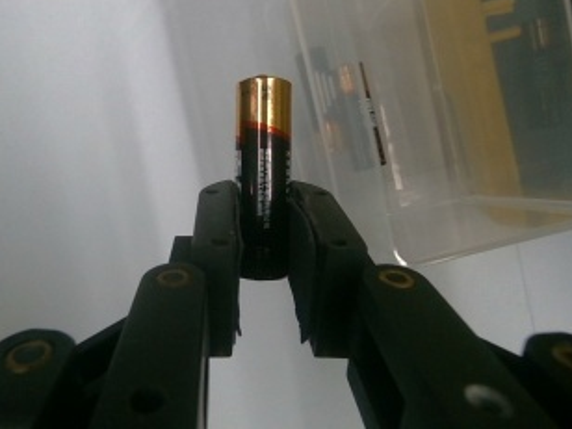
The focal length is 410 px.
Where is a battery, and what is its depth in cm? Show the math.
Pixel: (264, 90)
Edges: (263, 77), (263, 279)
Apparent size = 279 - 77 = 202 px
Physical size ~ 4.8 cm
Distance = focal length * physical size / apparent size = 410 * 4.8 / 202 = 9.7 cm
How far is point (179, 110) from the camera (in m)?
0.216
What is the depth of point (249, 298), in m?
0.225
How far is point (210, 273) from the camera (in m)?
0.077
